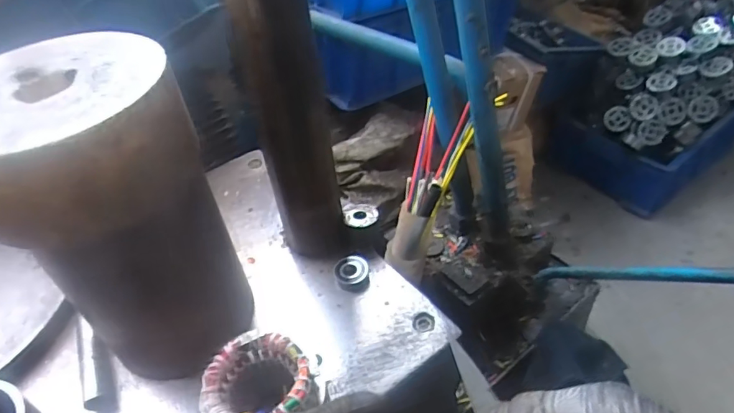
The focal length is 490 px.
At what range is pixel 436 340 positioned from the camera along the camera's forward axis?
0.429 meters

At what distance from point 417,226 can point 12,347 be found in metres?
0.396

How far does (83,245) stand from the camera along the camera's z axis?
29.5cm

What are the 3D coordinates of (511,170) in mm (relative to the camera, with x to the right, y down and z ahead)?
(283, -70, 969)

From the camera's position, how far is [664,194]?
3.234 ft

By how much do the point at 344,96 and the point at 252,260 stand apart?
335 mm

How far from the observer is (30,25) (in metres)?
0.522

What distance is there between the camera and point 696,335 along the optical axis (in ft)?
2.696

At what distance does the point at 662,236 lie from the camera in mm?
1002

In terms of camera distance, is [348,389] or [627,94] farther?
[627,94]

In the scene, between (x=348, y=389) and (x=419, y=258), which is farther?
(x=419, y=258)

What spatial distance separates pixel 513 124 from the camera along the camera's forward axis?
3.234 feet

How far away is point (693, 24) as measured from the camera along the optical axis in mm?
907

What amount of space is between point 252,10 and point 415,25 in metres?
0.185

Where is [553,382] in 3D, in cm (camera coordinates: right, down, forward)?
(19.5, 18.4, 51.6)

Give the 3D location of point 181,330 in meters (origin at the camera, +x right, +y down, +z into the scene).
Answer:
(-0.151, 0.101, 0.403)

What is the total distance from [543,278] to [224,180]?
1.282 ft

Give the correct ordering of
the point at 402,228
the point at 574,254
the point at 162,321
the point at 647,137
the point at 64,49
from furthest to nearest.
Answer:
1. the point at 574,254
2. the point at 647,137
3. the point at 402,228
4. the point at 162,321
5. the point at 64,49

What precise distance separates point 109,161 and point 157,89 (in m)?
0.051

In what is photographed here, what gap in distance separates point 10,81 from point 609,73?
98.5cm

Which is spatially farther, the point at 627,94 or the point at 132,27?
the point at 627,94

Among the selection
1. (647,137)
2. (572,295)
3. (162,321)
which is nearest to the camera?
(162,321)

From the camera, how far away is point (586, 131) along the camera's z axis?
1014mm
